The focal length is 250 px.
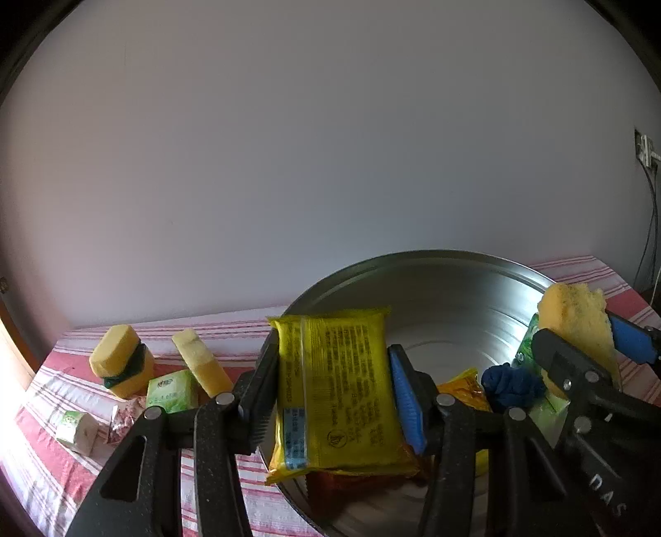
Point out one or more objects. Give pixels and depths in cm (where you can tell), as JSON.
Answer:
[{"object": "sponges", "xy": [122, 366], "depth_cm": 17.8}, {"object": "yellow packet", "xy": [337, 393], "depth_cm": 9.0}, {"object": "blue cloth", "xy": [512, 386], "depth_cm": 12.7}, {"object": "striped counter", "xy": [54, 467]}]

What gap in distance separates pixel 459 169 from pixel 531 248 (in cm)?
16.4

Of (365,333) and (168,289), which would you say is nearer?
(365,333)

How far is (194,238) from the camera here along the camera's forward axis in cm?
25.8

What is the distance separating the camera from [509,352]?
0.176 meters

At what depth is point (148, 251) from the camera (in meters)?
0.263

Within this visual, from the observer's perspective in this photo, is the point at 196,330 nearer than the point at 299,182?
No

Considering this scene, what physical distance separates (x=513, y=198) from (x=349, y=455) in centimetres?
30.7

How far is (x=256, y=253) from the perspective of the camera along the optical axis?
0.886 ft

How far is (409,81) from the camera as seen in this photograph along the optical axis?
174 mm

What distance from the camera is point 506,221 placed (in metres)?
0.249

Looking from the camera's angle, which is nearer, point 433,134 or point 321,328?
point 321,328

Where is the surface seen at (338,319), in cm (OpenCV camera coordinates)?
(0.3, 1.5, 11.0)

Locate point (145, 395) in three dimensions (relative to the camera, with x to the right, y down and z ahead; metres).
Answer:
(-0.191, 0.114, 0.190)

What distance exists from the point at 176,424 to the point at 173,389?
0.443ft

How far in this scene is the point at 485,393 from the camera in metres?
0.136

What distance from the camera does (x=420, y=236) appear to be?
26.2 centimetres

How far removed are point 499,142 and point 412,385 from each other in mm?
270
